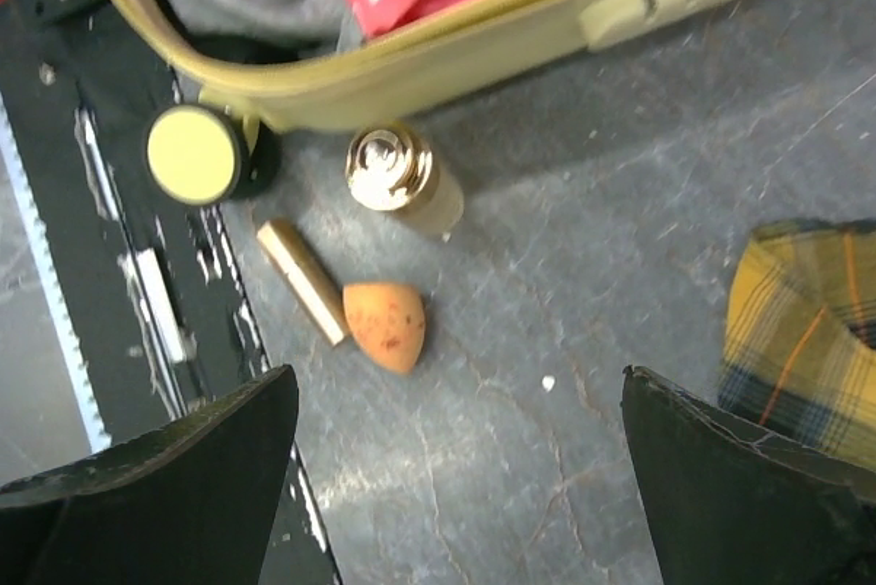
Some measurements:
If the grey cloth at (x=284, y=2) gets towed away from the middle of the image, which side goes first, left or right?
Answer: left
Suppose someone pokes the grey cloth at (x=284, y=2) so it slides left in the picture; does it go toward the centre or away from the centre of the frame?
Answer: away from the centre
